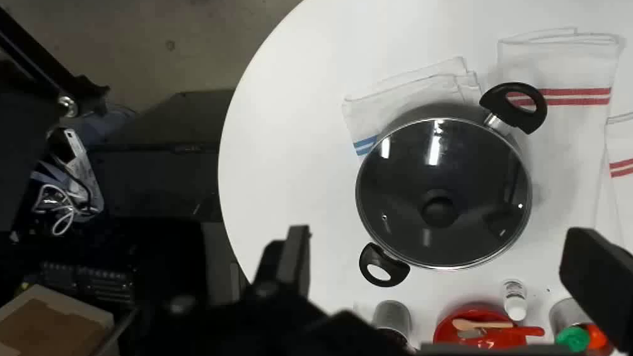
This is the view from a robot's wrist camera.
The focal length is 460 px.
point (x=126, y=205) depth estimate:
4.6 feet
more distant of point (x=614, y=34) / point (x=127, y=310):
point (x=127, y=310)
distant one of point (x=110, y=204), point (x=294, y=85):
point (x=110, y=204)
